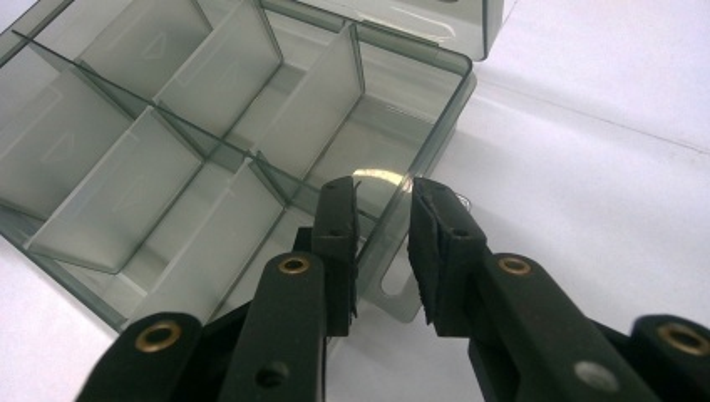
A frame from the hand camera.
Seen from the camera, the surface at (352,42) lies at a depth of 0.142 m.
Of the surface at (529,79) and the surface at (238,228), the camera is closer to the surface at (238,228).
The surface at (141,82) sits 0.170 m from the camera.
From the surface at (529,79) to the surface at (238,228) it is 0.141 m.
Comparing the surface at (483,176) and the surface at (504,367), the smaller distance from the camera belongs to the surface at (504,367).
